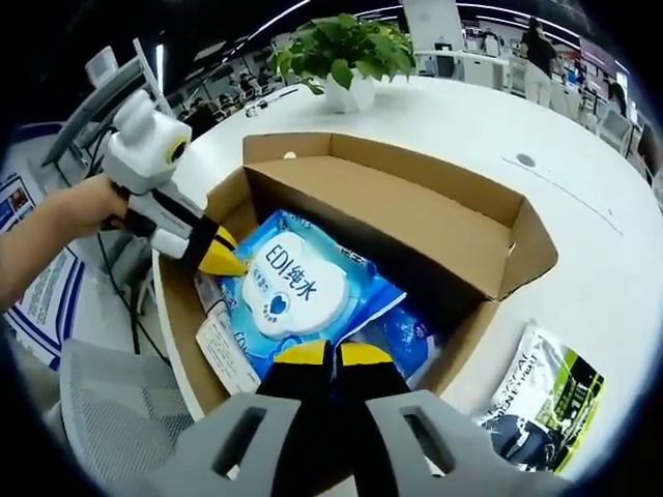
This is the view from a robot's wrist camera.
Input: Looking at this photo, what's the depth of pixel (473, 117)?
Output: 14.5 inches
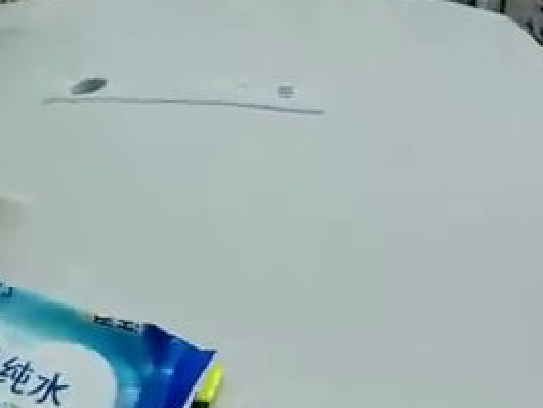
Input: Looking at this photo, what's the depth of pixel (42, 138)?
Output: 13.9 inches
